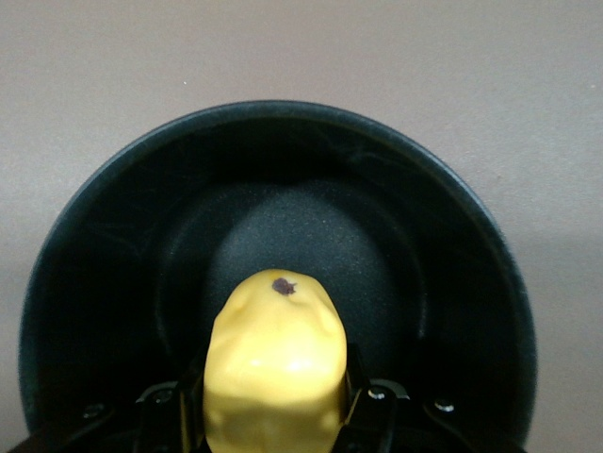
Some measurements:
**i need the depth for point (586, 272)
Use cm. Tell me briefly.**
Approximately 20 centimeters.

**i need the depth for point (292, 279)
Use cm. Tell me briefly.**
Approximately 15 centimeters.

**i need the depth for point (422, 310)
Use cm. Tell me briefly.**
Approximately 20 centimeters.

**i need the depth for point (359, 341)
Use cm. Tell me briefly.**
Approximately 20 centimeters.

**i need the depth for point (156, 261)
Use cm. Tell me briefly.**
Approximately 20 centimeters.

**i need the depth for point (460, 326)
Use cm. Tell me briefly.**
Approximately 17 centimeters.

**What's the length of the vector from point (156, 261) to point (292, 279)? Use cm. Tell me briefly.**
My estimate is 9 centimeters.

